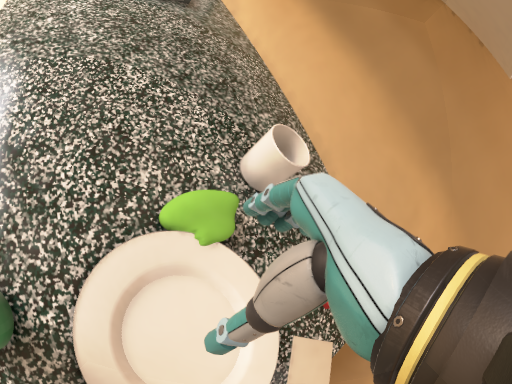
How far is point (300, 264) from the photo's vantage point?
0.312 ft

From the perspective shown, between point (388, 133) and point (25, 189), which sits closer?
point (25, 189)

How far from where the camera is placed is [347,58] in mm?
629

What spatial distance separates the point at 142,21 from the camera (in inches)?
18.52

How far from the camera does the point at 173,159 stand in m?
0.363

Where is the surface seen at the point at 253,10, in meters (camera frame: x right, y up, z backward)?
(-0.010, 0.758, -0.854)

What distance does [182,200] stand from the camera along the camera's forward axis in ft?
1.028

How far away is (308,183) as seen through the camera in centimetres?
12.9

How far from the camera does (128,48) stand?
0.405 meters

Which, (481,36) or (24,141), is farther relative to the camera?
(481,36)

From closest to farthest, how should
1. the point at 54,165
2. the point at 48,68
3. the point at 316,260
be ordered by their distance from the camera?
the point at 316,260 → the point at 54,165 → the point at 48,68

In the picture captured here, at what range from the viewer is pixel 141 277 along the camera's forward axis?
0.815 feet

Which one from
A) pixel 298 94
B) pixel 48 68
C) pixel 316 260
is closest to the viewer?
pixel 316 260

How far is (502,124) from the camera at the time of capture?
1.180ft

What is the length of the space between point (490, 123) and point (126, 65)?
31.18 inches

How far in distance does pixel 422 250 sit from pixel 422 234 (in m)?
0.613

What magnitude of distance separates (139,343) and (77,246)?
0.128m

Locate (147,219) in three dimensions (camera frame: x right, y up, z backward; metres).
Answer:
(-0.138, -0.035, -0.297)

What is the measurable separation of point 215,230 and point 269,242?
0.380ft

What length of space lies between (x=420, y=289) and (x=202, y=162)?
372 mm

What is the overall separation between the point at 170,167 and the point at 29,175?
0.204 m

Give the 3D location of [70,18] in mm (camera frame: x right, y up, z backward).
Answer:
(-399, 374, -339)

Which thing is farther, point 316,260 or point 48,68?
point 48,68
